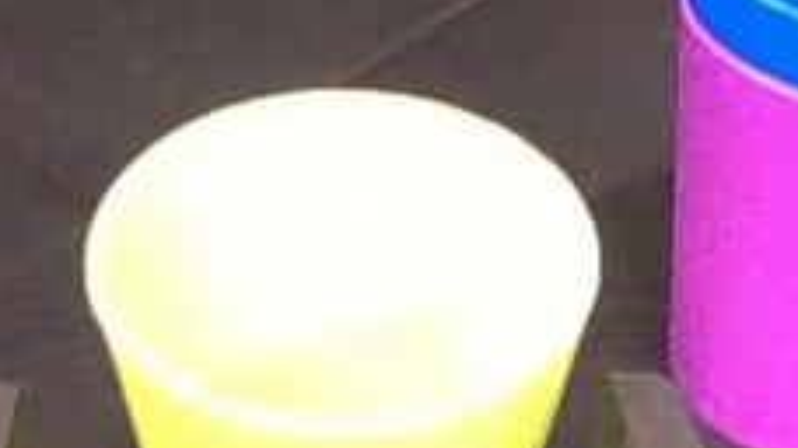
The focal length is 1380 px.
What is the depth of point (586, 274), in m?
0.161
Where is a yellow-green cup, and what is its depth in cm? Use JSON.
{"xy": [337, 281], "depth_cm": 20.5}
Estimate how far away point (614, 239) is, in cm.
29.4
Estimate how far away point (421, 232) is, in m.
0.197
